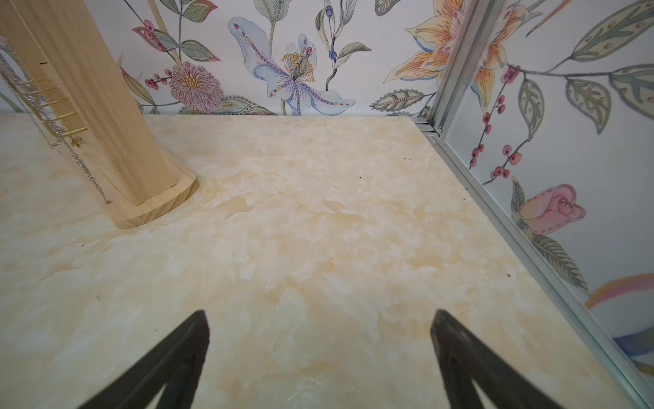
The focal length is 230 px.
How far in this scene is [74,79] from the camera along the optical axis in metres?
0.168

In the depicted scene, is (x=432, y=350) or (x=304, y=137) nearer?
(x=432, y=350)

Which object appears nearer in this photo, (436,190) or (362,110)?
(436,190)

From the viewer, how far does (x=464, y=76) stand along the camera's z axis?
41.0 cm

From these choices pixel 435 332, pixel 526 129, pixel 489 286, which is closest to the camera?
pixel 435 332

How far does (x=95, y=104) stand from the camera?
0.183 metres

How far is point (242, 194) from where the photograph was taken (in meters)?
0.273

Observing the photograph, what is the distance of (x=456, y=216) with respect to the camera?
0.872 feet

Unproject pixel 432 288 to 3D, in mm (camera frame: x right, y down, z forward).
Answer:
(100, 76, 203)

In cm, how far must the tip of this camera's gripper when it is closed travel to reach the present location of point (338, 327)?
9.4

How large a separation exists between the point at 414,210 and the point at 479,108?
0.854 ft

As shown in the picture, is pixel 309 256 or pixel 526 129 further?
pixel 526 129

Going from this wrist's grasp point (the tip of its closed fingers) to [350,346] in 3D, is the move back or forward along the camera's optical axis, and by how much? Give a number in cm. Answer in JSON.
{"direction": "forward", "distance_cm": 7.3}

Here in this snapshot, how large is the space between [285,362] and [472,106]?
1.527 ft

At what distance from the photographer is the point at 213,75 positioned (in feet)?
1.304

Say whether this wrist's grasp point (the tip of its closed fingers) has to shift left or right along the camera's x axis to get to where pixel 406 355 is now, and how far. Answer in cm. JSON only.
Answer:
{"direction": "right", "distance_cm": 6.3}

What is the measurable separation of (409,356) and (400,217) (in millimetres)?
130

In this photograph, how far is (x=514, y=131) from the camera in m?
0.331

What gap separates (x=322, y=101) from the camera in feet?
1.463

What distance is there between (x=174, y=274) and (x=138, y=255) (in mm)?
43

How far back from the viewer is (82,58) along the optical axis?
0.167m

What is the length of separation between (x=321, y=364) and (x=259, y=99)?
15.99 inches

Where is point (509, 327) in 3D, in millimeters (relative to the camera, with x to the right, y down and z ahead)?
(153, 98, 183)

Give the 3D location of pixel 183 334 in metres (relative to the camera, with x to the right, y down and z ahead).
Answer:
(-0.048, 0.045, 0.080)

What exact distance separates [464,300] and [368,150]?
0.221 metres

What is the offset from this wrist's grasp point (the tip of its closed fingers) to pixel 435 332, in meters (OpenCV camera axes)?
(0.048, 0.002, 0.000)

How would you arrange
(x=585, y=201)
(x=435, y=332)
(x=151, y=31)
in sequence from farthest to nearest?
(x=151, y=31) > (x=585, y=201) > (x=435, y=332)
